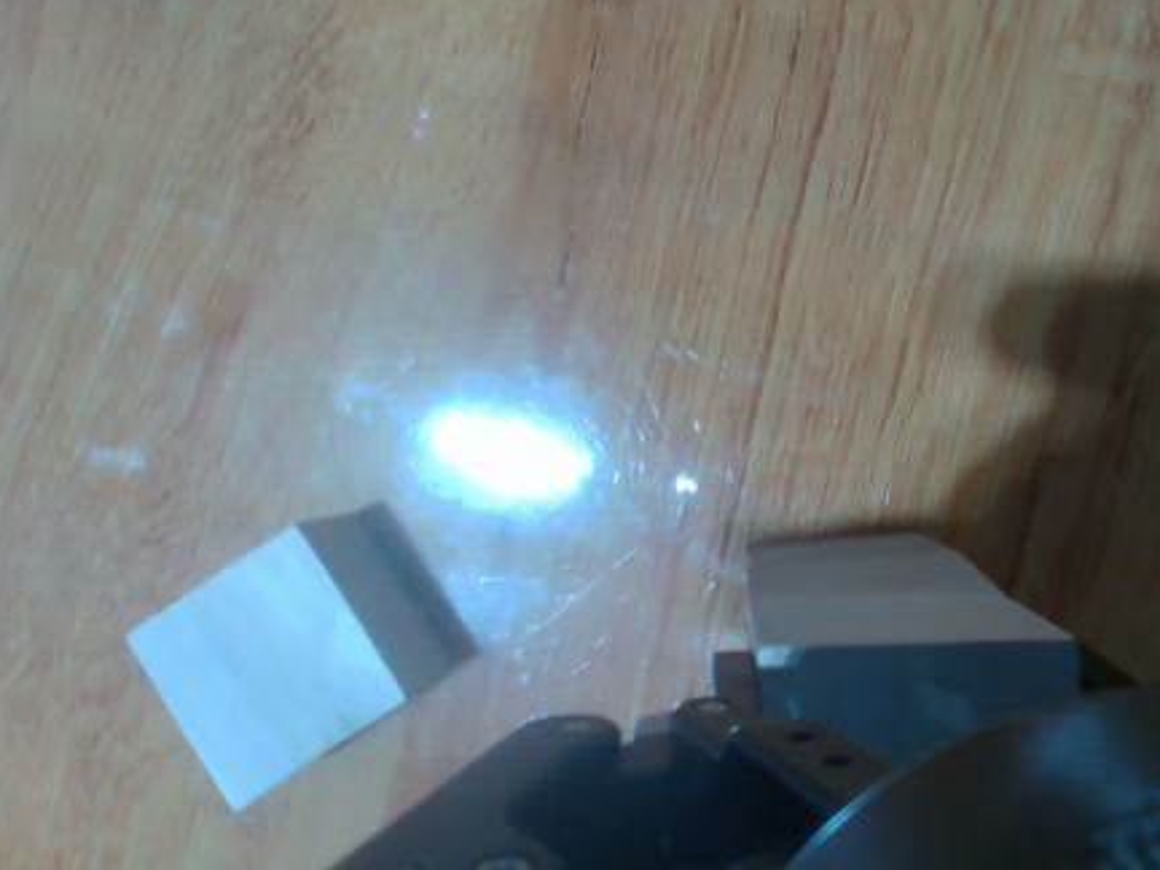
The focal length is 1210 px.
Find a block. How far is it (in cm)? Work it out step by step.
Pixel: (315, 637)
Edges: (177, 724), (423, 566)
Size in pixels = sqrt((423 - 177)^2 + (724 - 566)^2) = 292 px
True size: about 7.4 cm
Distance = focal length * true size / size in pixels = 1210 * 7.4 / 292 = 30.7 cm
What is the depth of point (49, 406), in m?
0.34
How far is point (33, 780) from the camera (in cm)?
34.0
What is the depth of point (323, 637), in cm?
29.1
